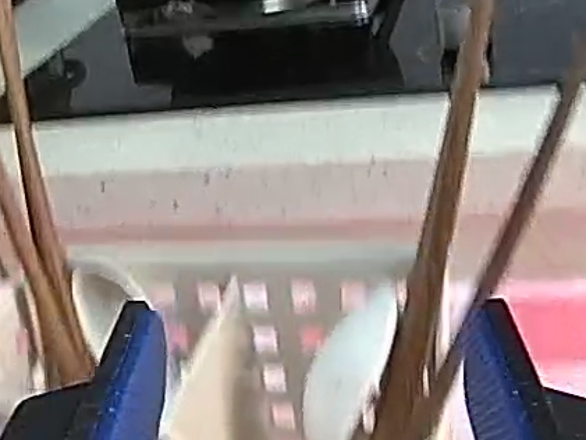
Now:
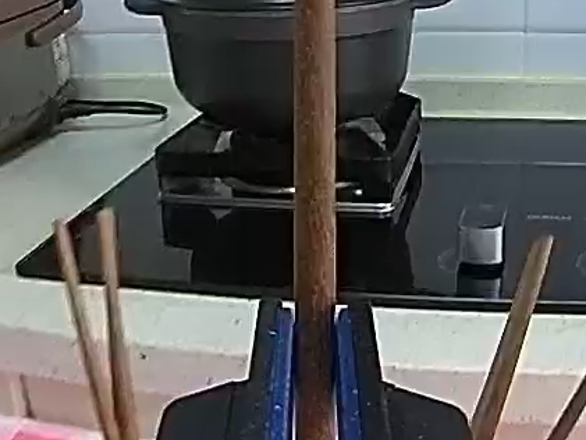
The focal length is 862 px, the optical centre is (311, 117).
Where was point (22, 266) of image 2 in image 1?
out of view
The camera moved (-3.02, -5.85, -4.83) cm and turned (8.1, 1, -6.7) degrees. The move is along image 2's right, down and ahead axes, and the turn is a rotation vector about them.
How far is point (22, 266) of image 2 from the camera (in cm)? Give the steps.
In image 1: out of view, so can't triangulate
Estimated depth ≈ 62.4 cm
